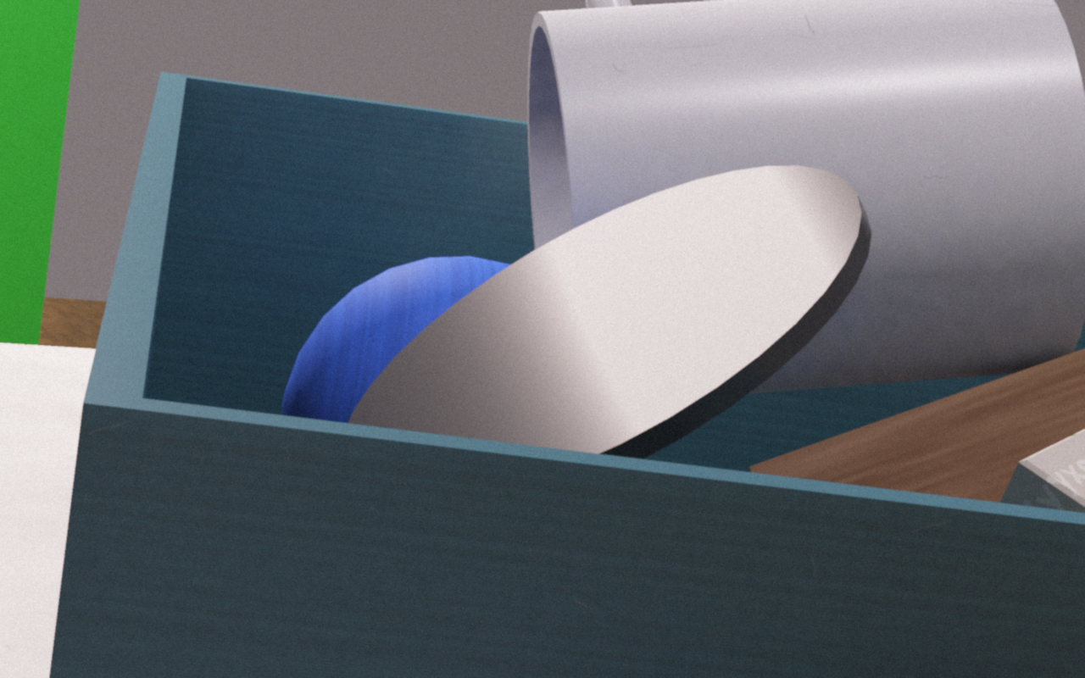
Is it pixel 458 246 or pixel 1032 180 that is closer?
pixel 1032 180

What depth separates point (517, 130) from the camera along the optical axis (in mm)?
712

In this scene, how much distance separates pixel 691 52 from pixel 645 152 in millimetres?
27

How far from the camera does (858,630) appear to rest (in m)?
0.33

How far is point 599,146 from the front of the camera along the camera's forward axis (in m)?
0.59

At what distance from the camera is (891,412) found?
2.412ft

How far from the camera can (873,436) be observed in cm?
62.6

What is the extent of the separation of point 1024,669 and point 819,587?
0.087ft

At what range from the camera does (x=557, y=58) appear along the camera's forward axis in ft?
1.97

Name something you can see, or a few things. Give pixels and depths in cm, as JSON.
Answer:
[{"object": "coaster", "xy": [636, 319], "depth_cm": 47.0}]

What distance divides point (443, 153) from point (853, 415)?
125mm

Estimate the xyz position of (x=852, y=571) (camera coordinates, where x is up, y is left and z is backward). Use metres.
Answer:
(-0.027, -0.035, -0.328)

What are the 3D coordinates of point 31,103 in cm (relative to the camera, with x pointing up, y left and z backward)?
(21.8, 47.3, -265.3)

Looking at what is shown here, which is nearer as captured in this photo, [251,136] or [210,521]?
[210,521]

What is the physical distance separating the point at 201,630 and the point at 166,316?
0.40m

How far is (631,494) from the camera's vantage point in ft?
1.06

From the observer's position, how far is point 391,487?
0.32 meters

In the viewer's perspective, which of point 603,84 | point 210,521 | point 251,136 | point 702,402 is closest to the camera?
point 210,521
